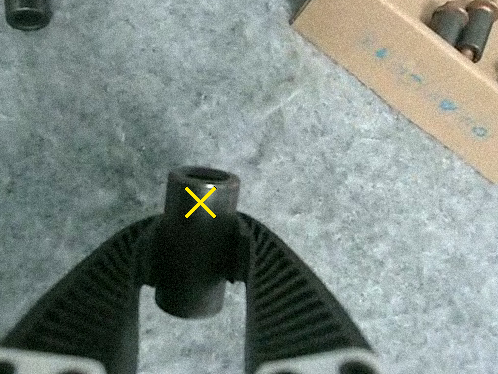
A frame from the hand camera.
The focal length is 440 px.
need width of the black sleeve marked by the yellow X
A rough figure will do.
Approximately 0.02m.
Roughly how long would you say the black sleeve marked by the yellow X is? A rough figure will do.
Approximately 0.04m.
